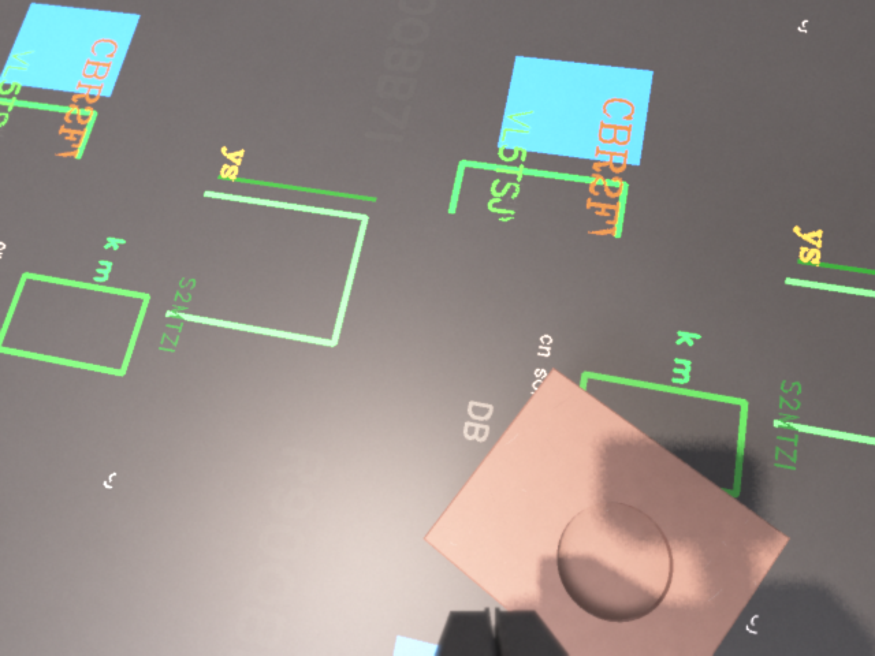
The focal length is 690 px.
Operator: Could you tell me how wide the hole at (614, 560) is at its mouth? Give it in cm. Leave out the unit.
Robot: 3.1
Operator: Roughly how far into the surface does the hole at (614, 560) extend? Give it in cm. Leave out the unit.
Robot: 0.5
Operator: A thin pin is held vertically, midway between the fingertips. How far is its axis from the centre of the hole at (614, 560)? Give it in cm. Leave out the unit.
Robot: 3.2
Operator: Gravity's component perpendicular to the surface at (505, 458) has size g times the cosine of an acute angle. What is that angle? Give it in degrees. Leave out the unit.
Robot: 0
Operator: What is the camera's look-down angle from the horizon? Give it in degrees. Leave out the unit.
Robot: 73
